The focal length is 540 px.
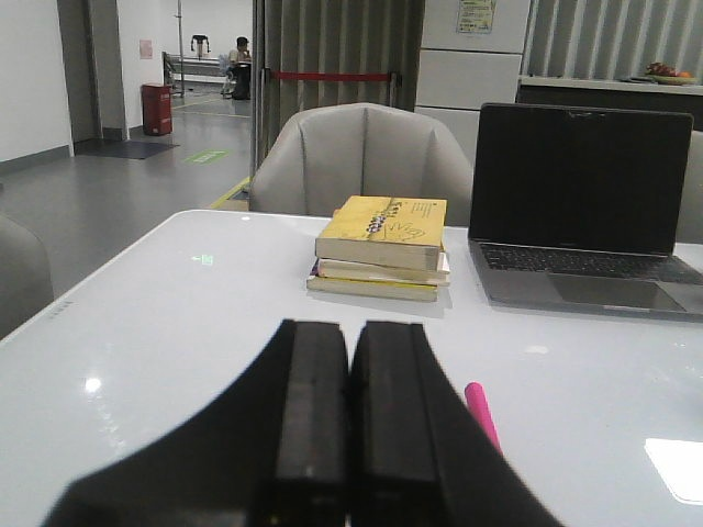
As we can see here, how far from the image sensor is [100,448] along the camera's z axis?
37.6cm

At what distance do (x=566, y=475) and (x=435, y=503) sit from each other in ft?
1.183

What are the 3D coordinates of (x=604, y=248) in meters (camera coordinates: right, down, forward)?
(0.375, 0.014, 0.807)

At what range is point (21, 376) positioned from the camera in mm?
449

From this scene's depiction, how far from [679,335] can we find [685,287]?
13.2 centimetres

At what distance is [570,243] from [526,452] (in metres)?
0.484

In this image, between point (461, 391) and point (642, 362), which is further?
point (642, 362)

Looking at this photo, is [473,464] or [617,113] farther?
[617,113]

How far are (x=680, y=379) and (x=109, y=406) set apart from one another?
49.5 cm

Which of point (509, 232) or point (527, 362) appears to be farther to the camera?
point (509, 232)

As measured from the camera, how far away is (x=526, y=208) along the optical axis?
2.643ft

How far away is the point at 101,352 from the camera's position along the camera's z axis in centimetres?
49.0

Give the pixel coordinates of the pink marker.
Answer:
[481,412]

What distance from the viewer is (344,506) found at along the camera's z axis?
0.068 m

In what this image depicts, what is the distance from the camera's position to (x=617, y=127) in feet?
2.556

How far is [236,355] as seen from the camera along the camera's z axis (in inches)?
19.62

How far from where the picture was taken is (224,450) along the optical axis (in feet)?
0.235

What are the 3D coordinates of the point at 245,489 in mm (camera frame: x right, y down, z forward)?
(-13, 30, 65)
